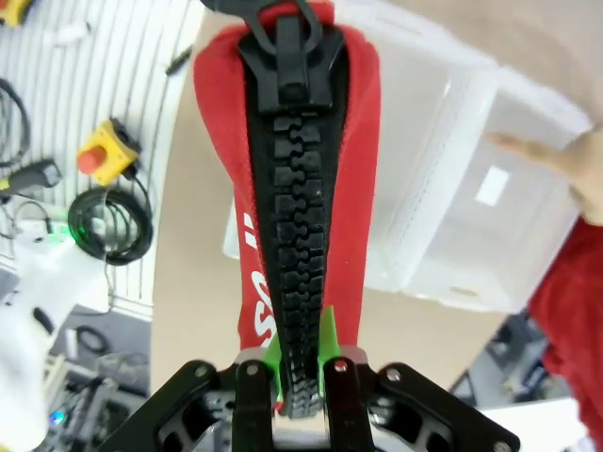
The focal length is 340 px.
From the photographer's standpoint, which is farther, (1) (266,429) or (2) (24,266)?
(2) (24,266)

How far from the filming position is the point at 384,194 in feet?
1.342

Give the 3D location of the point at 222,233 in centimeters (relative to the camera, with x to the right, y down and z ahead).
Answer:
(-10.7, 0.1, 43.3)

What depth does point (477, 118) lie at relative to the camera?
296 millimetres

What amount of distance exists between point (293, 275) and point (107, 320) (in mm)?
2071

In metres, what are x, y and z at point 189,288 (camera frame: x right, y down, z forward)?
(-0.168, 0.082, 0.475)

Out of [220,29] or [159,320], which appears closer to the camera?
[220,29]

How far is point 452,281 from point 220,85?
43.2 cm

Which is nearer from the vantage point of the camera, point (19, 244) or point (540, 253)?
point (540, 253)

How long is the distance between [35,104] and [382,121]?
1.925 ft

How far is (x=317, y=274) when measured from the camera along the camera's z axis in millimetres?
98

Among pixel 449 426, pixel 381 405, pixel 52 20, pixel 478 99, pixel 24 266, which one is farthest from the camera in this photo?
pixel 24 266

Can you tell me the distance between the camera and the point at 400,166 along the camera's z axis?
0.392 meters

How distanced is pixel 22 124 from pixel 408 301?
75.0 cm

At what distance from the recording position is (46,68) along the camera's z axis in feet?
1.371

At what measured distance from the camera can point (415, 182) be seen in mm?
394

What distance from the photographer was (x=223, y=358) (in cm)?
54.7

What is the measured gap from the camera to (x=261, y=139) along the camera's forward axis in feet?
0.274

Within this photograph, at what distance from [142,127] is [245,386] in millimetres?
518

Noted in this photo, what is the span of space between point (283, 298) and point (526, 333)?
1753 millimetres

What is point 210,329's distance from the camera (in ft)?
1.687

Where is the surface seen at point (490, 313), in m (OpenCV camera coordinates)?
(0.323, 0.141, 0.526)

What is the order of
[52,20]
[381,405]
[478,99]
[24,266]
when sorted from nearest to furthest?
[381,405], [478,99], [52,20], [24,266]
